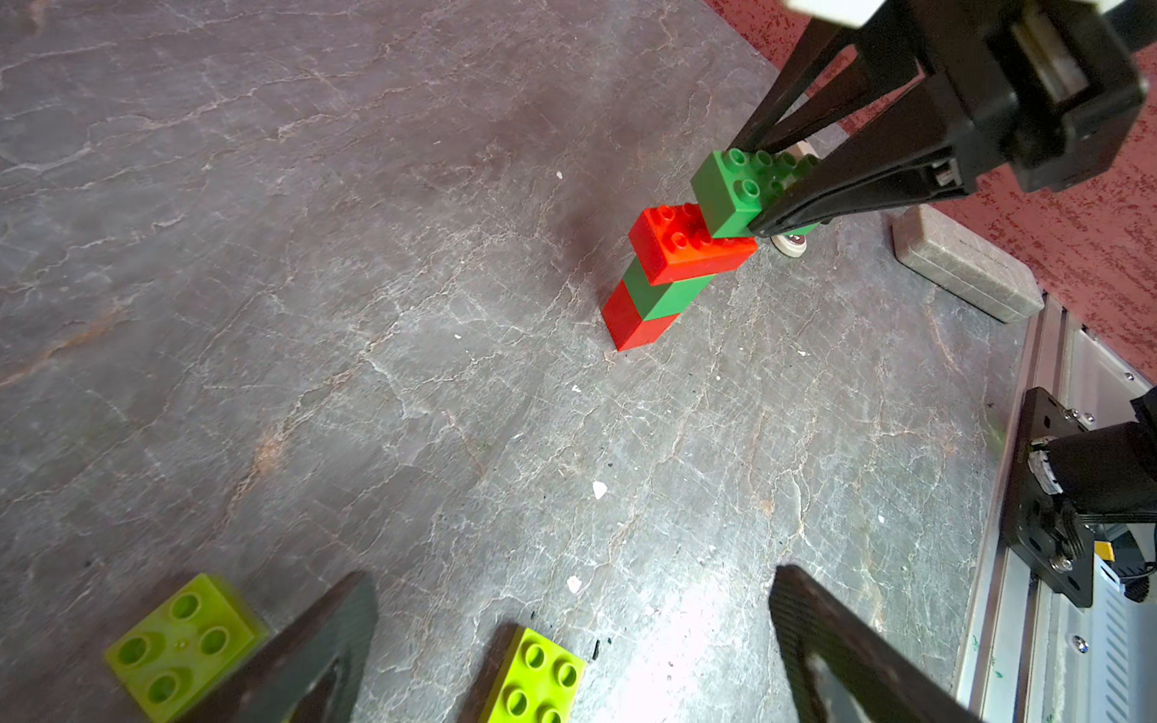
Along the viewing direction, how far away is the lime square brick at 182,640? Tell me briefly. The camera is separated from the lime square brick at 182,640 by 144 millimeters.
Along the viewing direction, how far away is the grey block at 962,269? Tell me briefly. The camera is separated from the grey block at 962,269 by 435 millimeters.
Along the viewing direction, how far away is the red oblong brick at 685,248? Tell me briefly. The camera is separated from the red oblong brick at 685,248 by 199 millimeters.
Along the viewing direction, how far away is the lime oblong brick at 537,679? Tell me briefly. The camera is separated from the lime oblong brick at 537,679 by 173 millimeters.
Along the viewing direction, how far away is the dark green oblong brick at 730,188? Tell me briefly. The camera is separated from the dark green oblong brick at 730,188 by 181 millimeters.
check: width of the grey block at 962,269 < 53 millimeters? No
